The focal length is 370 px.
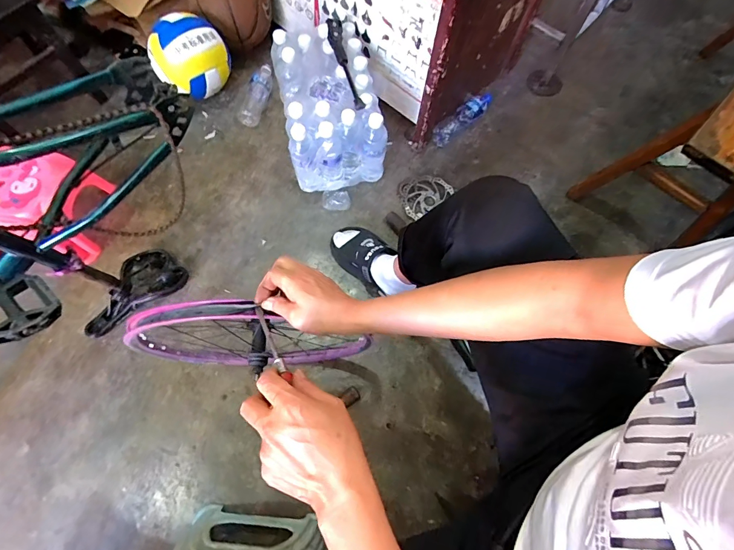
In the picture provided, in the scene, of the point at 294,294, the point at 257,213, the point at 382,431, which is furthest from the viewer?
the point at 257,213

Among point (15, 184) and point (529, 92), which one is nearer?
point (15, 184)

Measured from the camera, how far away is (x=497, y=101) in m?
1.134

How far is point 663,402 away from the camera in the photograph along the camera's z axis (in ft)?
0.879

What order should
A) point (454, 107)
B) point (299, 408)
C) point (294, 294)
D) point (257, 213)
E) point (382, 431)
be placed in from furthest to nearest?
point (454, 107) → point (257, 213) → point (382, 431) → point (294, 294) → point (299, 408)

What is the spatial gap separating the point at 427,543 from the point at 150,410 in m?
0.662

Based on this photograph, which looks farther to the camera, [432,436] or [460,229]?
[432,436]

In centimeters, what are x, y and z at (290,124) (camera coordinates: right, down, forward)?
(-18.5, -36.3, 90.2)

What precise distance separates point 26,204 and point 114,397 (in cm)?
47.0

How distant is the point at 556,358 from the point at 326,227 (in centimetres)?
70.5

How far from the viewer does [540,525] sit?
0.351 m

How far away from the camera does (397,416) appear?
2.741 feet

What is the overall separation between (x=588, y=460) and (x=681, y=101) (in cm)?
145.9

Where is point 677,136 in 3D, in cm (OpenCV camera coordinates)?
(64.0, -28.5, 76.9)

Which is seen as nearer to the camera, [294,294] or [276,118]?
[294,294]

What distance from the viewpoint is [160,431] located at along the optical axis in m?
0.830

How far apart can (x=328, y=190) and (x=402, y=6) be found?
1.502 ft

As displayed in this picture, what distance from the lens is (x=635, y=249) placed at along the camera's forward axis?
3.340ft

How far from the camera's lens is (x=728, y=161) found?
61.7 cm

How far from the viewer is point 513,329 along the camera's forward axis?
1.305ft

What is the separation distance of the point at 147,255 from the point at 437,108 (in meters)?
0.874

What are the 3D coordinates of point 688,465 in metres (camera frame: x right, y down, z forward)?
(0.190, 0.112, 0.220)

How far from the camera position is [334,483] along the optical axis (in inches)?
12.73
